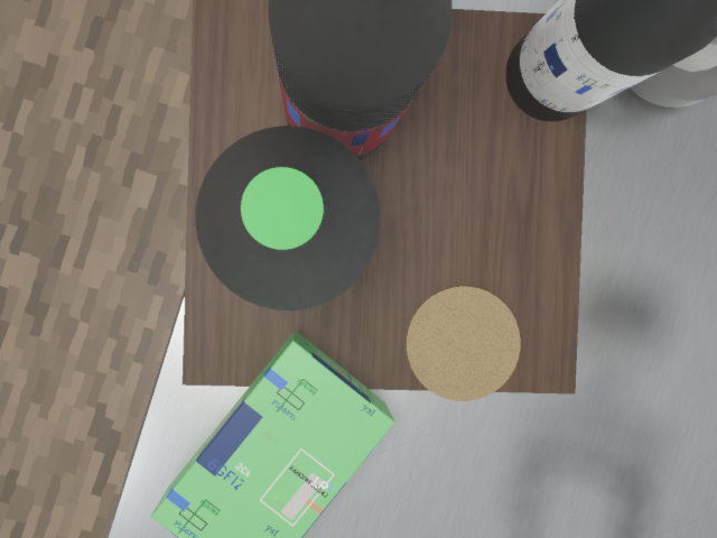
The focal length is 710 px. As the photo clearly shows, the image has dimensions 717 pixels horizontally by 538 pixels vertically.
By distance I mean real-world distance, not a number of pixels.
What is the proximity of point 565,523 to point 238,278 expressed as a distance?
1.344 ft

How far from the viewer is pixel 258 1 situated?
1.848 ft

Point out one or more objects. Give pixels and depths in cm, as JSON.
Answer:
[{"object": "bottle", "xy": [287, 218], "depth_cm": 26.0}, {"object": "box", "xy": [278, 452], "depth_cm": 50.6}, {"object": "coaster", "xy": [463, 343], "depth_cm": 57.7}]

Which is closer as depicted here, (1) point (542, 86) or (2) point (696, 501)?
(1) point (542, 86)

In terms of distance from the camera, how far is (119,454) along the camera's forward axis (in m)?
1.40

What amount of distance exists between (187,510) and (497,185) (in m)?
0.34

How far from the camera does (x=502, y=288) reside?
0.58m

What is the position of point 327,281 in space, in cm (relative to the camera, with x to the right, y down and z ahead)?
(-1.4, 0.6, 32.2)

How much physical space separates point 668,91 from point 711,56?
4.4 cm

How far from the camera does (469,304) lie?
0.58 meters

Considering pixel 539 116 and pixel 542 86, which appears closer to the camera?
pixel 542 86

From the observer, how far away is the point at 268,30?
564mm

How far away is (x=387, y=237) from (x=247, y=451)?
0.20 metres

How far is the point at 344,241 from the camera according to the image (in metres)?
0.31

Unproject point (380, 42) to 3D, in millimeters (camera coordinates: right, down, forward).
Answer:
(9, -97, 304)

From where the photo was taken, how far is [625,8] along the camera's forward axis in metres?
0.38

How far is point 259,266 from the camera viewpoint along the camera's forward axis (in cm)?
30.1

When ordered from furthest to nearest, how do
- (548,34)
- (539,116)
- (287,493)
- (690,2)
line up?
(539,116) > (287,493) > (548,34) > (690,2)
